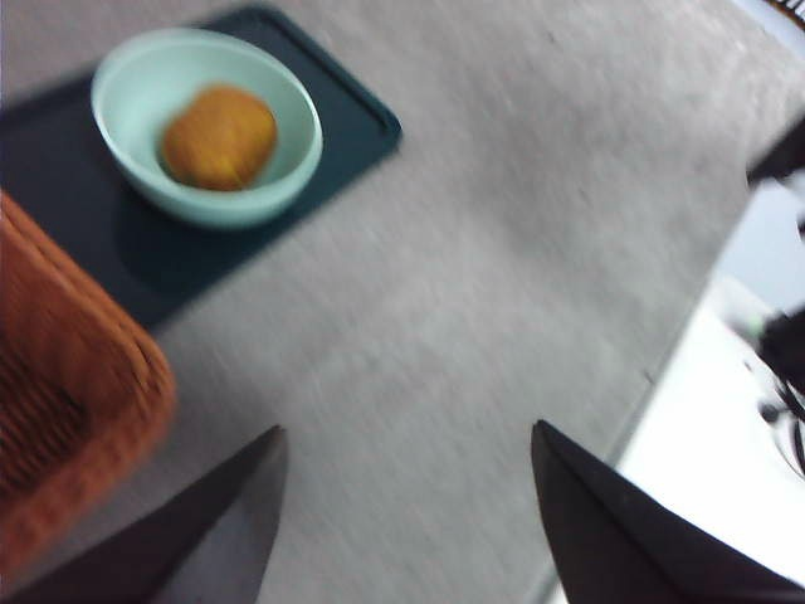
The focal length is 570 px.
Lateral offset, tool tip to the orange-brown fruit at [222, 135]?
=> left: 112 millimetres
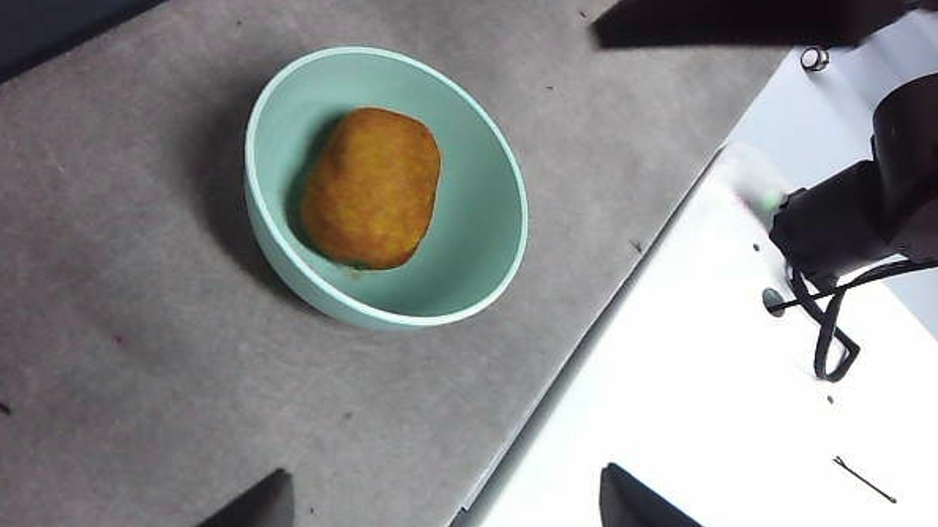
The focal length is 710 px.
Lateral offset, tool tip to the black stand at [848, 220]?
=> right: 230 millimetres
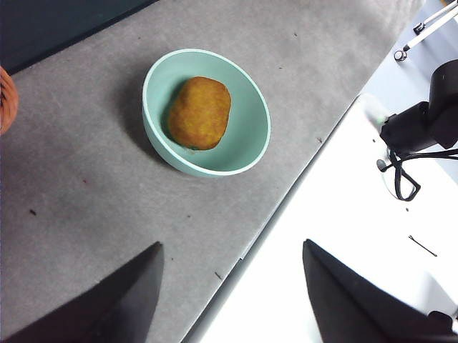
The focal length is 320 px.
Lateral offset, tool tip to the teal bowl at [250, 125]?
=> right: 15 millimetres
